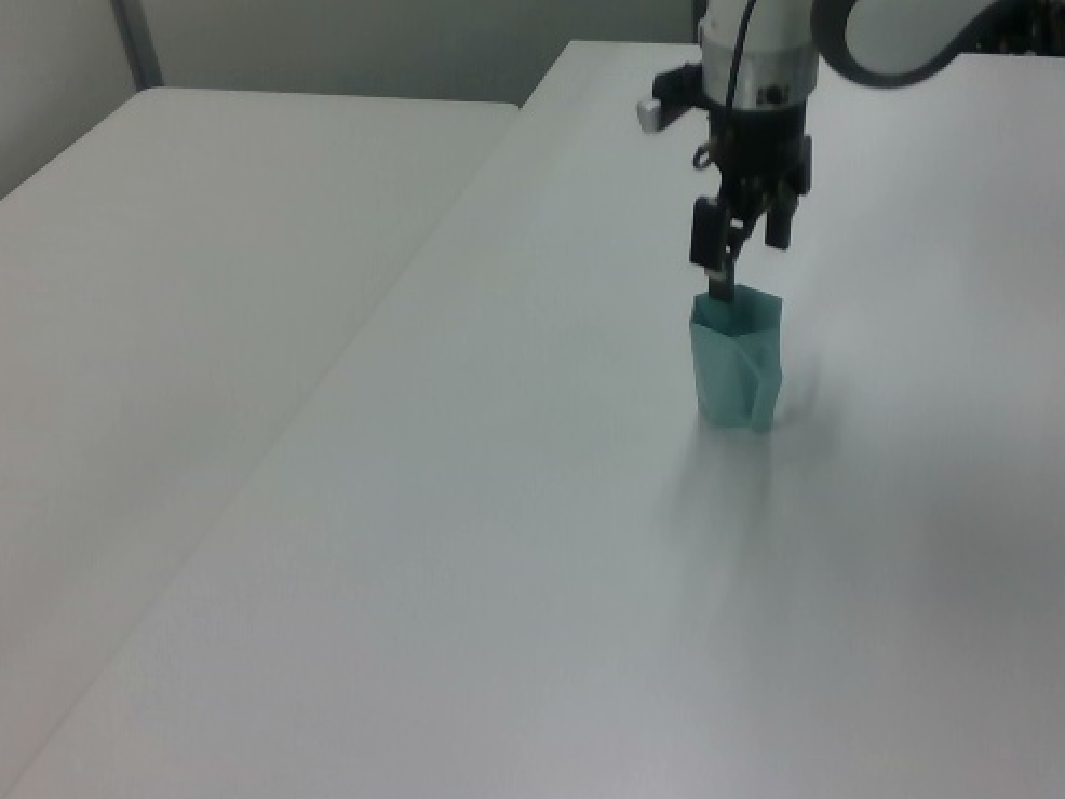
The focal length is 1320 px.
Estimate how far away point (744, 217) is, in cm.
107.0
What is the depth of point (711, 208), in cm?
103.5
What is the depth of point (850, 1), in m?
0.851
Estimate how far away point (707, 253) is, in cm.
106.3
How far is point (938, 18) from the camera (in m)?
0.842
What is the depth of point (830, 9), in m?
0.864
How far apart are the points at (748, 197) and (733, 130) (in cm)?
6.1
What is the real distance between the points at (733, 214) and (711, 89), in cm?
11.4
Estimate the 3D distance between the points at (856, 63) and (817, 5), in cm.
4.7
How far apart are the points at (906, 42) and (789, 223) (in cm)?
29.8
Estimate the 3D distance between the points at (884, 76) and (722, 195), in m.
0.197
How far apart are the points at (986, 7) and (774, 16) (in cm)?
15.8
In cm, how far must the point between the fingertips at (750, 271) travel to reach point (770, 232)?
4.6
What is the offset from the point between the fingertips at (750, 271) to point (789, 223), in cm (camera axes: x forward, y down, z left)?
0.2, -4.1, -3.4
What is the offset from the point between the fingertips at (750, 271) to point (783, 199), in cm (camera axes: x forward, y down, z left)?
-2.8, -5.7, -2.2
